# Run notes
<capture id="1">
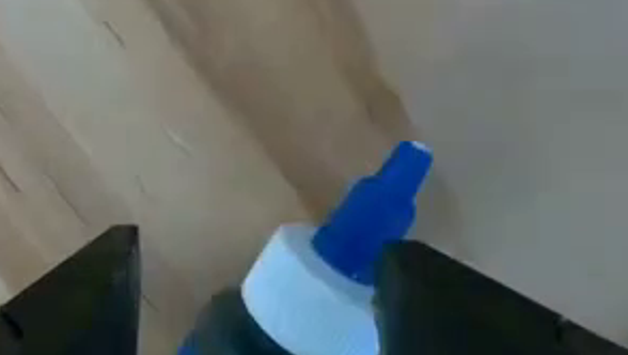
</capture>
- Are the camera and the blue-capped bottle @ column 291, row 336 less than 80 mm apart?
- no
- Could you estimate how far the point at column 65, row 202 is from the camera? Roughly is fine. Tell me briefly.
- 136 mm, roughly.
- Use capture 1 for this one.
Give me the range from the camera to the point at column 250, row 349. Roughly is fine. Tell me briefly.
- Depth: 121 mm.
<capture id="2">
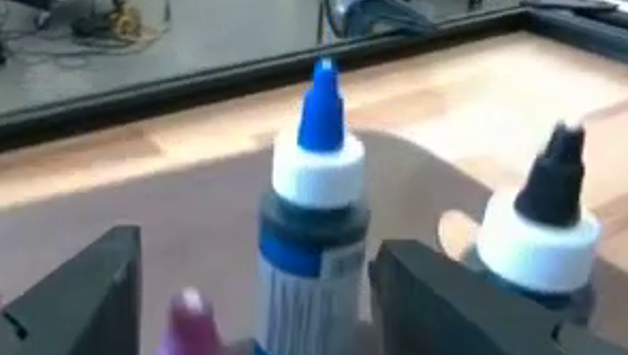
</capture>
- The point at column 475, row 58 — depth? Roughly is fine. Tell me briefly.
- Close to 601 mm.
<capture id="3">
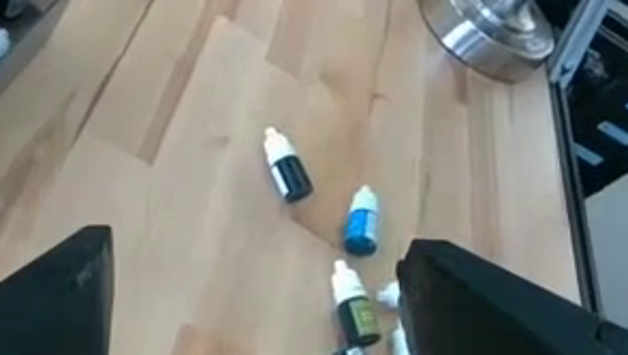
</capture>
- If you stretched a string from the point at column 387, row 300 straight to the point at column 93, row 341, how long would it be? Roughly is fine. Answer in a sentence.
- It comes to 344 mm.
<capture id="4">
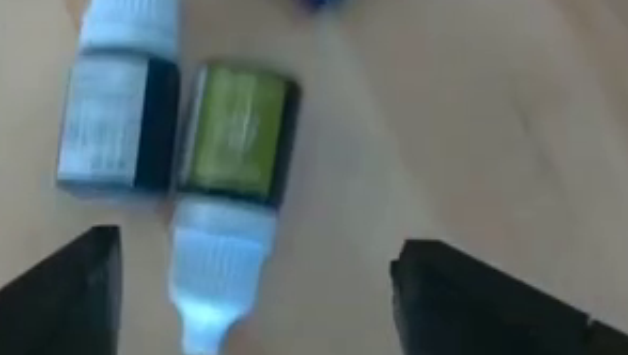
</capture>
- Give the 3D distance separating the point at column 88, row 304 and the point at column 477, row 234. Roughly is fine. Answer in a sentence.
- I'd say 82 mm.
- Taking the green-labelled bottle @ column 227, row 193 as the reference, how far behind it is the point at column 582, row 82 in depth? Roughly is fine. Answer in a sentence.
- The gap is 34 mm.
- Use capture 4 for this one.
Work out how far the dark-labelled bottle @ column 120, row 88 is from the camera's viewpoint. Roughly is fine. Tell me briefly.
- Depth: 107 mm.
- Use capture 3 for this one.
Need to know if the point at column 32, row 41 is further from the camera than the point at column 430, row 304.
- yes
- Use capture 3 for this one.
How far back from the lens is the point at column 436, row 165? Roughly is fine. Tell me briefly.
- Approximately 529 mm.
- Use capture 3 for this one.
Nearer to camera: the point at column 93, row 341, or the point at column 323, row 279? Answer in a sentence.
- The point at column 93, row 341 is nearer.
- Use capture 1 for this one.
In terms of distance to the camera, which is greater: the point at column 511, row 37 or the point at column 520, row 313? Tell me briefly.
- Probably the point at column 511, row 37.
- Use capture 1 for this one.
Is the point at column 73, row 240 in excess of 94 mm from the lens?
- yes
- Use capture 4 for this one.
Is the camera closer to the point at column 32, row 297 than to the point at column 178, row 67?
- yes
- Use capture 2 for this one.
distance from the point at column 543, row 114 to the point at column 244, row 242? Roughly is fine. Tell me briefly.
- approx 269 mm
